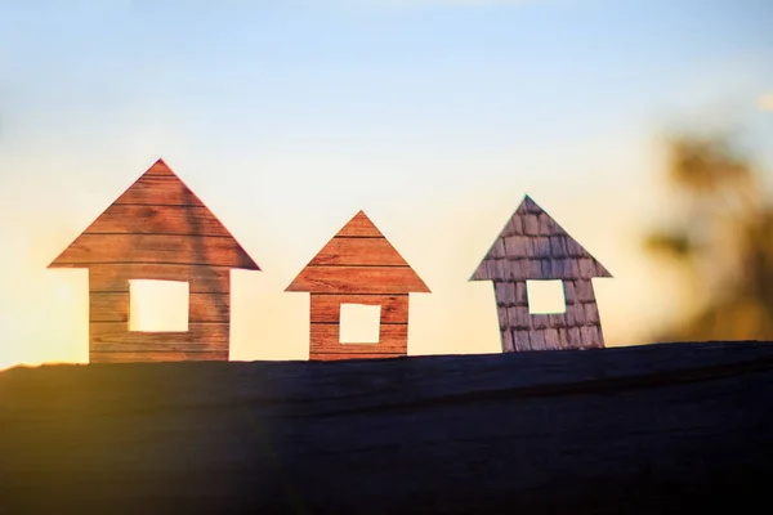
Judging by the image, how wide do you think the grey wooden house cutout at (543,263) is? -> 2.4 inches
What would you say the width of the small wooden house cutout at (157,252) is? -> 3.2 inches wide.
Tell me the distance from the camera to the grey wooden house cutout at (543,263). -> 21.2 inches from the camera.
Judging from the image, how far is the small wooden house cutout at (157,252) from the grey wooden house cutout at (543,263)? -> They're about 6.3 inches apart.
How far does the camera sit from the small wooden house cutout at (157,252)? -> 19.5 inches.
